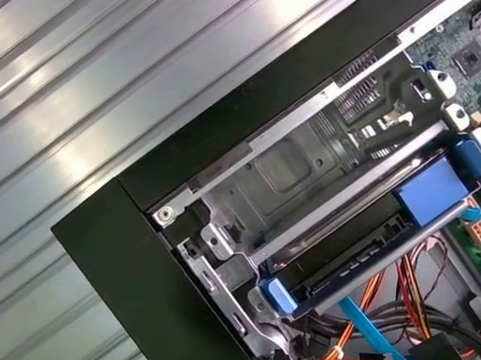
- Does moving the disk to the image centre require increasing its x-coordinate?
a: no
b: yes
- a
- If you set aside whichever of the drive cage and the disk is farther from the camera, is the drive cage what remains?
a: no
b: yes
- a
